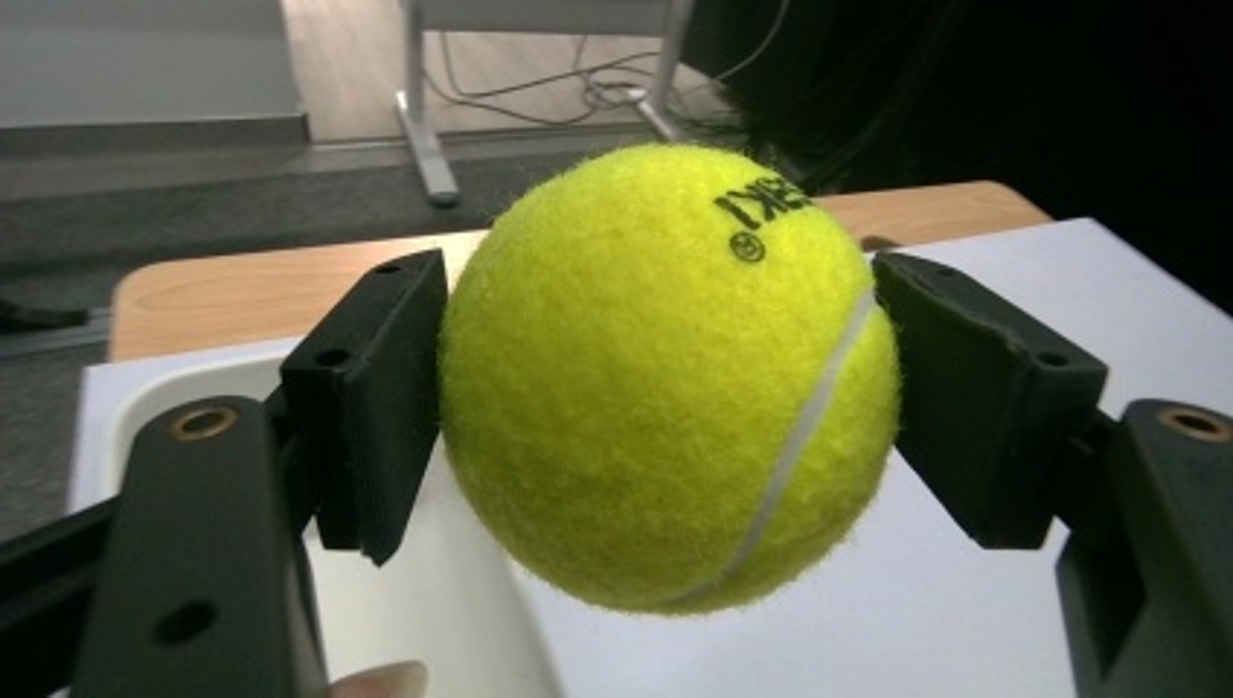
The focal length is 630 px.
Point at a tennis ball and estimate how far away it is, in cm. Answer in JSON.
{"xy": [670, 364], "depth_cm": 7.6}
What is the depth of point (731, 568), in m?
0.082
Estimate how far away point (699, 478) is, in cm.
7.7
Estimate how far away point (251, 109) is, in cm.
152.0
